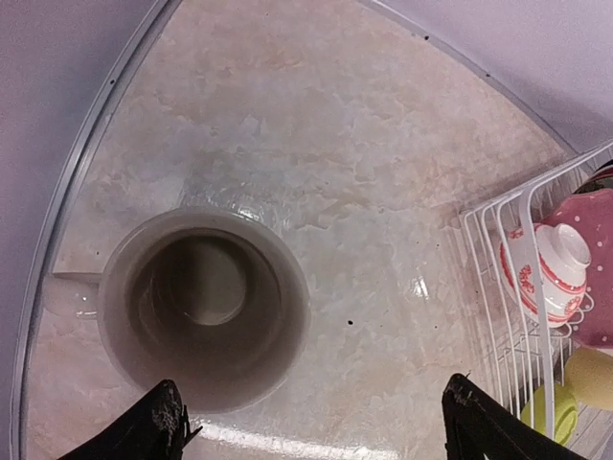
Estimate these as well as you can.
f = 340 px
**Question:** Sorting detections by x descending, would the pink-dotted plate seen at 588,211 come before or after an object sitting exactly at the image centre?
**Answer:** Before.

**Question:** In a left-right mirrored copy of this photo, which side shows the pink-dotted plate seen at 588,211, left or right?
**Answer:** Left.

